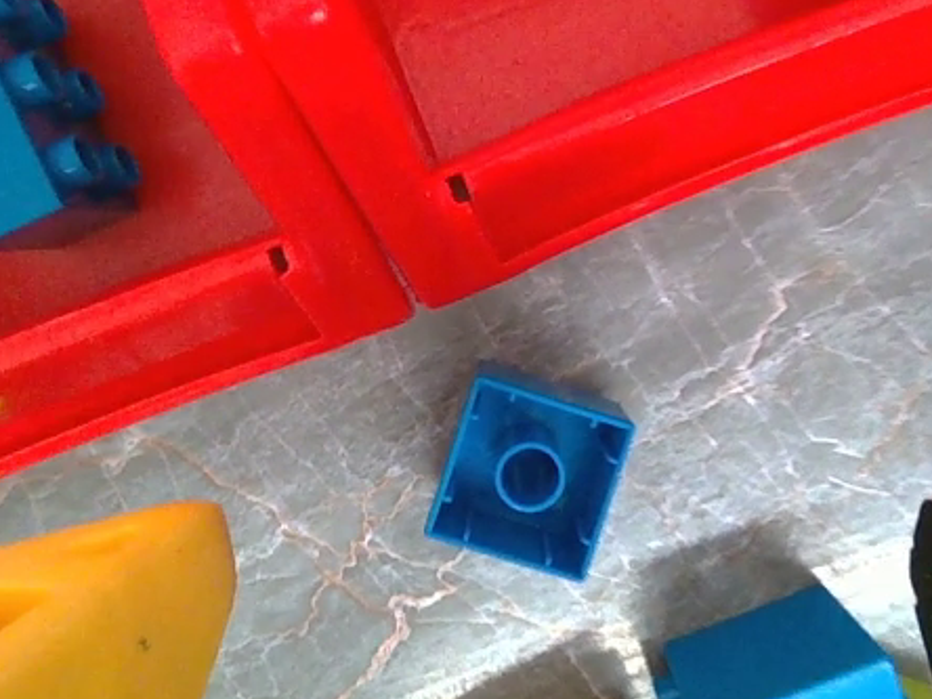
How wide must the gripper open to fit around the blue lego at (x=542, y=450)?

3.4 centimetres

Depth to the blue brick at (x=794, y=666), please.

15.6 centimetres

